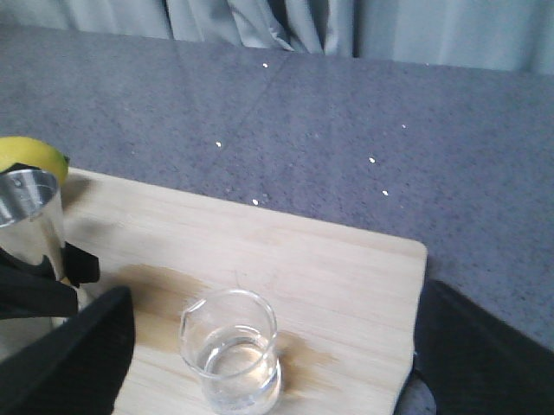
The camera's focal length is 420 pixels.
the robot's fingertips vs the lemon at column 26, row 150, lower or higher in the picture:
lower
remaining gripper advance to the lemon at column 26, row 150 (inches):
9.4
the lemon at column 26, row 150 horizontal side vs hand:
left
